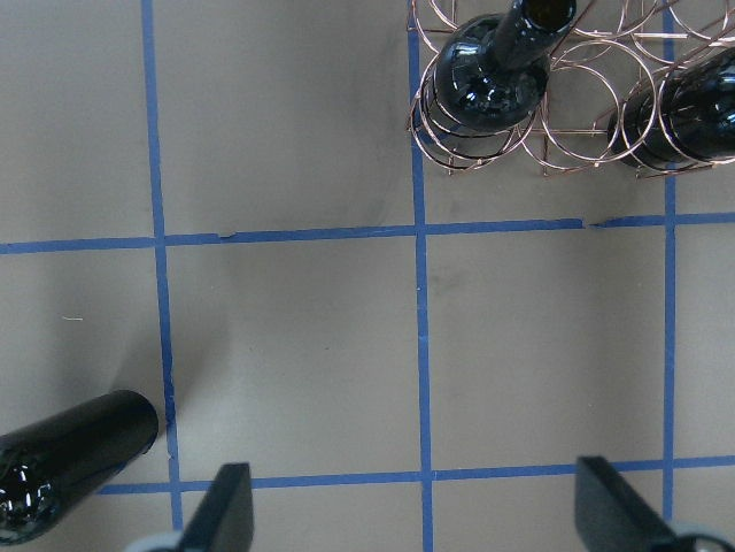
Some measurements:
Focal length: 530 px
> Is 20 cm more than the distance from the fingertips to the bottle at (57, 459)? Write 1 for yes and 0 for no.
0
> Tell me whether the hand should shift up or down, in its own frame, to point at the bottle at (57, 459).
down
